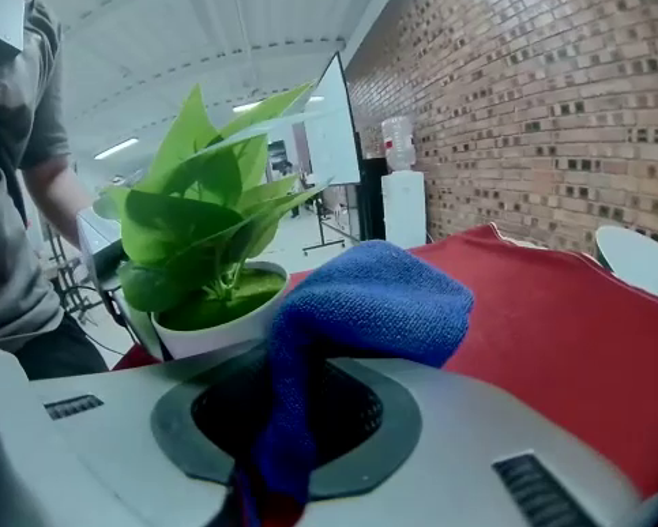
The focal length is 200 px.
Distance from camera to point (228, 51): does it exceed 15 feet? nope
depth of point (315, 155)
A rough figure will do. 7 feet
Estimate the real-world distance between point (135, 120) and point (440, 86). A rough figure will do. 18 feet
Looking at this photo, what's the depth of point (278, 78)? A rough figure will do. 10 feet
